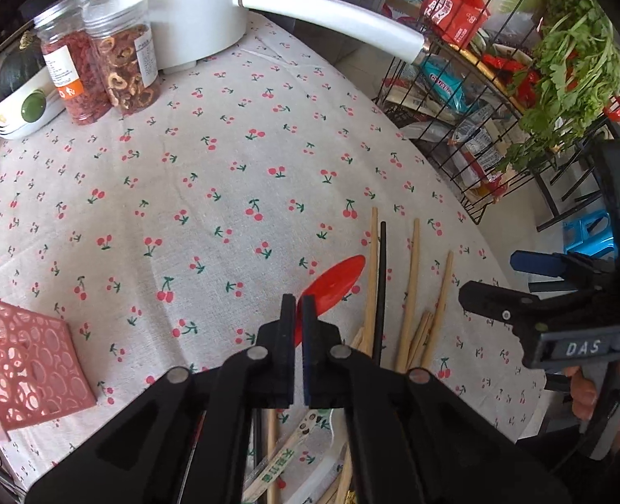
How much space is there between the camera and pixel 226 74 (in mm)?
227

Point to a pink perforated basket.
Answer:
(31,358)

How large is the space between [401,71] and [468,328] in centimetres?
42.3

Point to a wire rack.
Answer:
[475, 114]

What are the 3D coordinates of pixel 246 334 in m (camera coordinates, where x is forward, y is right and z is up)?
(0.155, -0.040, -0.054)

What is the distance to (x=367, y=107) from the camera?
0.842ft

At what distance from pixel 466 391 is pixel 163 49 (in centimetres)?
43.7

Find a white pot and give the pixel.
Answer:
(193, 19)

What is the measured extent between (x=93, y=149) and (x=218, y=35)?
184 mm

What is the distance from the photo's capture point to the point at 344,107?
0.810ft

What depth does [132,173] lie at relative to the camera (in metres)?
0.17

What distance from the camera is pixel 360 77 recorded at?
2.493 feet

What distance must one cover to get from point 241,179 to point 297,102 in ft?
0.38

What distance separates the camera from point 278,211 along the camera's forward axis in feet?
0.62

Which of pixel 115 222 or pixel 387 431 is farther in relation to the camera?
pixel 115 222

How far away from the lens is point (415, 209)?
220 millimetres

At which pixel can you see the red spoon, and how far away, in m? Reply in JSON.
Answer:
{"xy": [333, 286], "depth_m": 0.130}

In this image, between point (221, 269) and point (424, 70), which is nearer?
point (221, 269)

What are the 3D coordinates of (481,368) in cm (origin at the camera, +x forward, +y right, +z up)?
(17.7, 15.8, -10.9)

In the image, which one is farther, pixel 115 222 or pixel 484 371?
pixel 484 371

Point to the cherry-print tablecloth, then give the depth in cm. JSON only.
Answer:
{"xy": [176, 193], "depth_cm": 17.3}

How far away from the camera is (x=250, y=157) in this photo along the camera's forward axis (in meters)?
0.20
